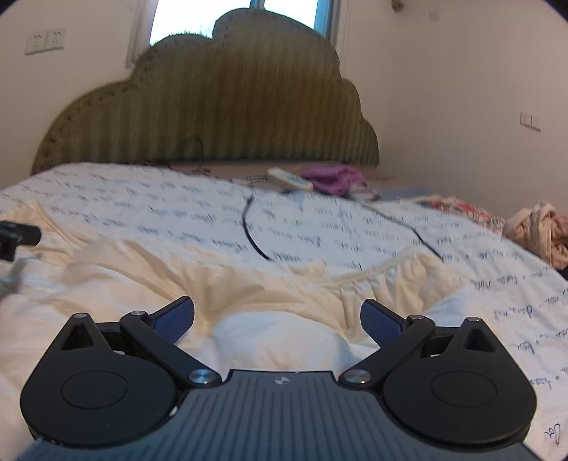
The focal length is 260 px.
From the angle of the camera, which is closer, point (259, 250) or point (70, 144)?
point (259, 250)

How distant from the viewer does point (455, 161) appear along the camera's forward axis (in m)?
1.530

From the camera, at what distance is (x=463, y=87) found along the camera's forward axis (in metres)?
1.319

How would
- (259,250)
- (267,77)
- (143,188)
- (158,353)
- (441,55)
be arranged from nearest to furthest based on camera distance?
(158,353) → (259,250) → (143,188) → (267,77) → (441,55)

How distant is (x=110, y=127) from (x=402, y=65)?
2.048 metres

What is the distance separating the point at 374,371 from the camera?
0.193 feet

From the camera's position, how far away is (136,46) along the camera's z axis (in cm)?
71.2

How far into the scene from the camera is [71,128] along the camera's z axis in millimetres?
655

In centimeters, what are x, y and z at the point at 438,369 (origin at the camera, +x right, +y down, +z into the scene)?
(4.1, 3.4, 5.3)

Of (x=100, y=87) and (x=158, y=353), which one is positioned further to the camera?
(x=100, y=87)

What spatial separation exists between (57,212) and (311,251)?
43.6cm

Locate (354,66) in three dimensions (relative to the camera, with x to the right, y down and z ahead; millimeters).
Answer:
(484, -1126, 1435)

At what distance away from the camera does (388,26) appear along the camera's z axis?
146.6cm

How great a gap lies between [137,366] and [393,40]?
7.983ft

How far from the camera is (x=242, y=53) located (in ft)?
3.113

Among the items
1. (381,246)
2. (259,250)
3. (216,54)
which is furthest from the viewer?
(216,54)

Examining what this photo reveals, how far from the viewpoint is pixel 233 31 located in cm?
87.1

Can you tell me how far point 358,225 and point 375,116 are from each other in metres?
1.657

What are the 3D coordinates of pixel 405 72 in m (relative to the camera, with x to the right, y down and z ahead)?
(0.982, -1.300, 1.621)

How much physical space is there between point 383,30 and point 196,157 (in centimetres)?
176.4

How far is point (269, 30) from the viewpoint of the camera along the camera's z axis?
967 mm

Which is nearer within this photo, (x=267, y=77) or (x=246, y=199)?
(x=246, y=199)

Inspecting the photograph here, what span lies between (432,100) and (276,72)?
1252 mm
